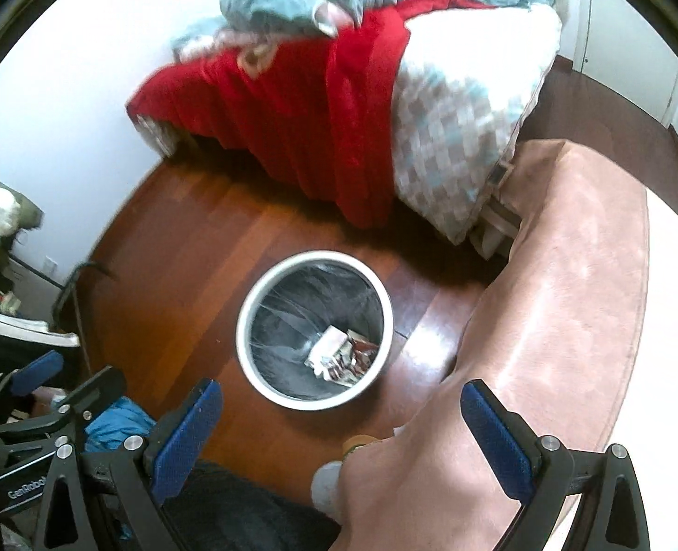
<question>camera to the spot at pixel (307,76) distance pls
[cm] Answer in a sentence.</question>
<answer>The camera sees the spot at pixel (307,76) at a depth of 45.3 centimetres.</answer>
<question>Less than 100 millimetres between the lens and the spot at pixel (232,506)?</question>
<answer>nope</answer>
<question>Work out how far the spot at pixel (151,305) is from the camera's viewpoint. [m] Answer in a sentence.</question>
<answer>The spot at pixel (151,305) is at a depth of 0.875 metres.</answer>
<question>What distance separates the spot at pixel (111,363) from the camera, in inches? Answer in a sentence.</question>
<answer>From where the picture was taken, the spot at pixel (111,363) is about 31.9 inches away.</answer>
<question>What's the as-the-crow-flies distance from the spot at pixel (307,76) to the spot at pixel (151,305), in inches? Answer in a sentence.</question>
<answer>The spot at pixel (151,305) lies at a distance from the spot at pixel (307,76) of about 35.0 inches.</answer>
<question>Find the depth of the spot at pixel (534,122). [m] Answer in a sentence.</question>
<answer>Along the camera's viewing axis, the spot at pixel (534,122) is 0.344 metres out.</answer>
